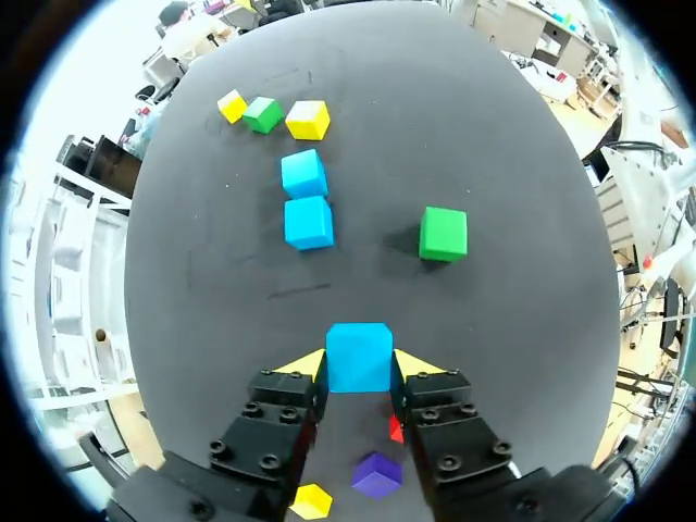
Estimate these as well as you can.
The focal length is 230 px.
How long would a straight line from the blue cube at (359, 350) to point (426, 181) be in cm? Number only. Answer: 15.2
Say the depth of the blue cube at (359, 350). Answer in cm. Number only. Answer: 10.1
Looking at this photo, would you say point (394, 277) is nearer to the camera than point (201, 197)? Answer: yes
